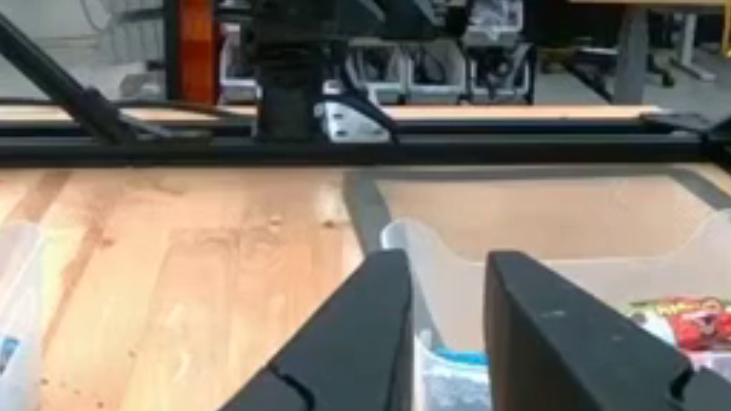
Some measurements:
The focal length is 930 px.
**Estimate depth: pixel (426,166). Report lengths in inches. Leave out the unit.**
30.4

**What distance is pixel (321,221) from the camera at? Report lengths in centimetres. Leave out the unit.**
66.1

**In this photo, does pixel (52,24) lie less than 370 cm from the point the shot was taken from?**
Yes.

